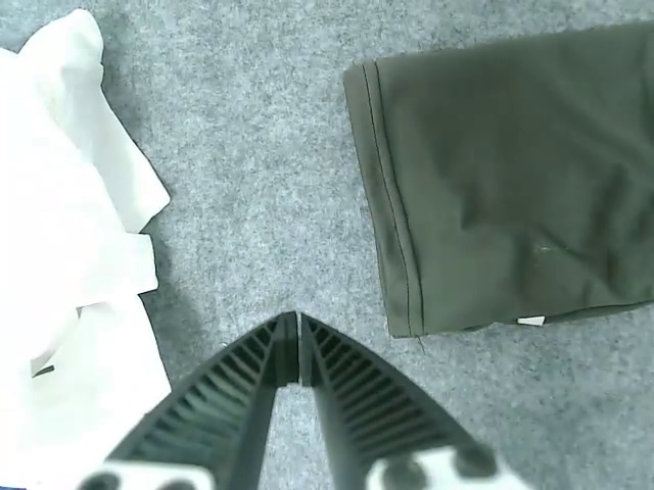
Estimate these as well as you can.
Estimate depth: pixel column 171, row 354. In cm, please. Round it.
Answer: 28 centimeters
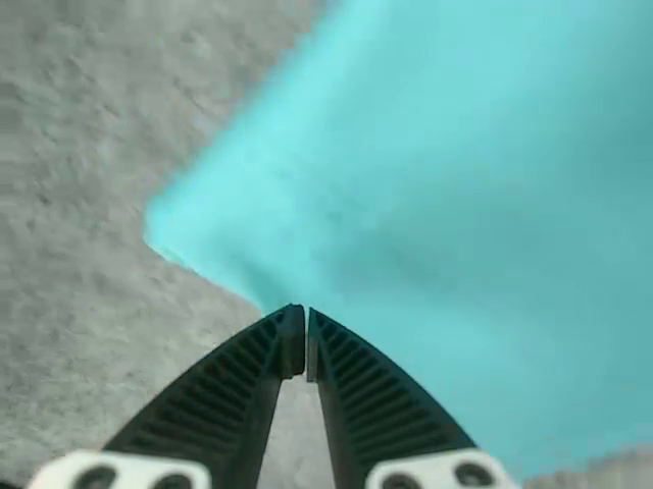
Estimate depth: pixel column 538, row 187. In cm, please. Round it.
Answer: 15 centimeters
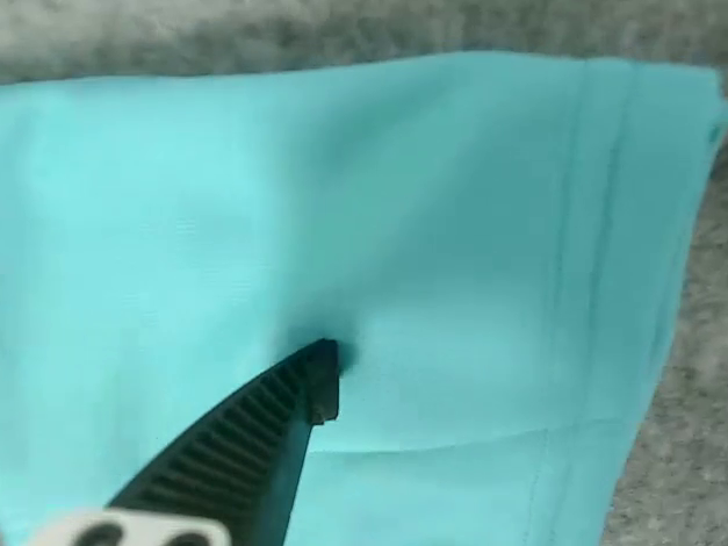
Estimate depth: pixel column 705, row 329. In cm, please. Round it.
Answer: 14 centimeters
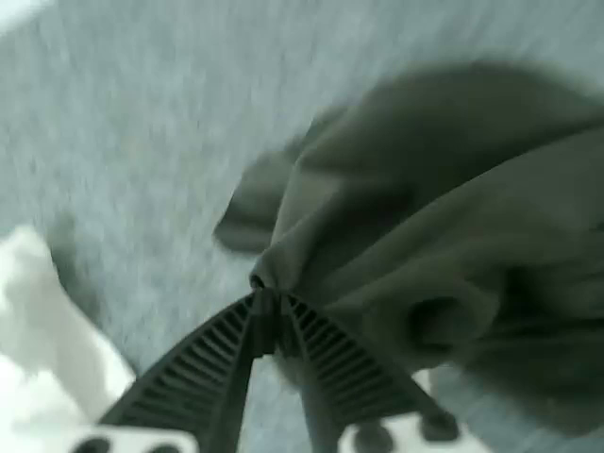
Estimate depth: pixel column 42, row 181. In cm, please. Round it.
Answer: 29 centimeters
